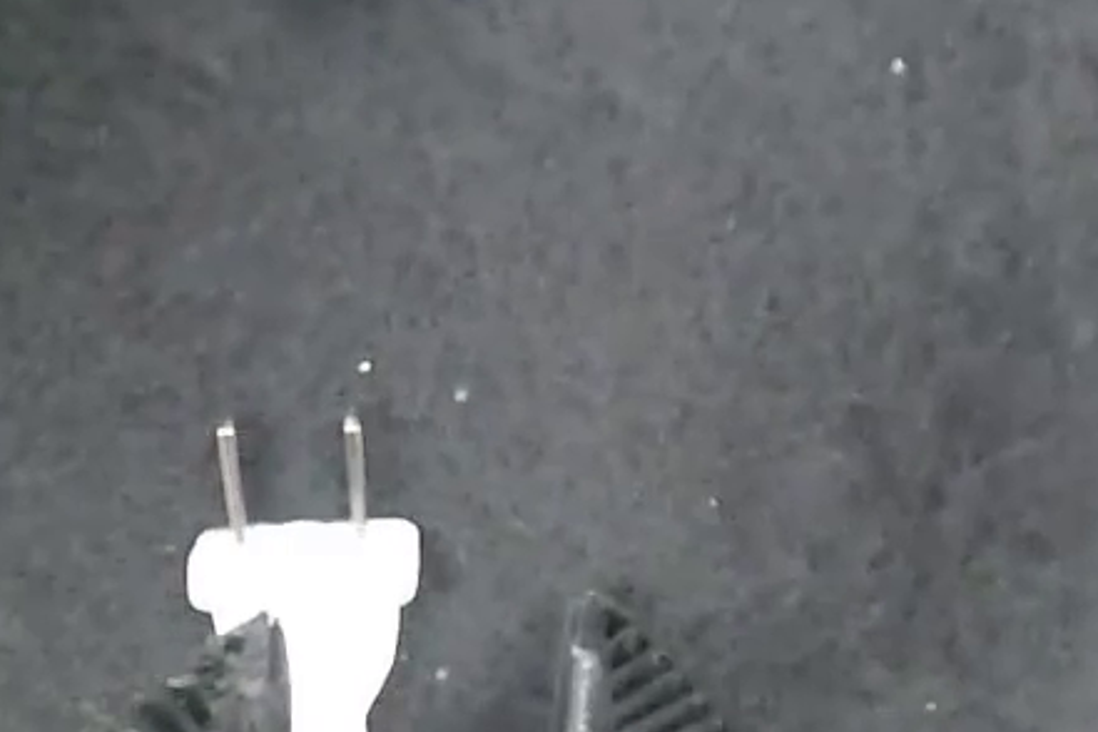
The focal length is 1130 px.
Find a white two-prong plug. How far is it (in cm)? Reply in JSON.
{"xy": [334, 578], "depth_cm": 11.9}
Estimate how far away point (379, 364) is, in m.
0.11
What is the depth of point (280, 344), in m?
0.11
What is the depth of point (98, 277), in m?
0.11
